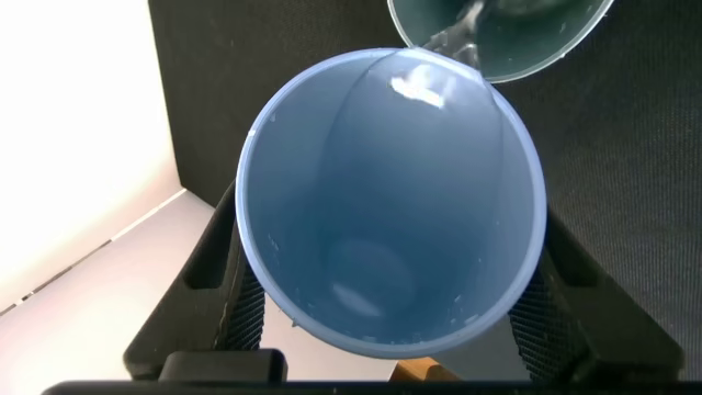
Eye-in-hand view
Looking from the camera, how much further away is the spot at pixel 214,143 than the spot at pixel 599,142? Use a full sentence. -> The spot at pixel 214,143 sits deeper in the scene than the spot at pixel 599,142, by 9.1 in.
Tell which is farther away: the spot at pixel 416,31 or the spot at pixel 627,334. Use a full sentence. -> Of the spot at pixel 416,31 and the spot at pixel 627,334, the camera is farther from the spot at pixel 416,31.
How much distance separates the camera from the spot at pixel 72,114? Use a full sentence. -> The spot at pixel 72,114 is at a depth of 14.7 in.
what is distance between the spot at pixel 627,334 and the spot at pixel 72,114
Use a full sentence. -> The real-world distance between the spot at pixel 627,334 and the spot at pixel 72,114 is approximately 18.7 in.
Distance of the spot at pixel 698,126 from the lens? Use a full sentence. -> The spot at pixel 698,126 is at a depth of 7.0 in.
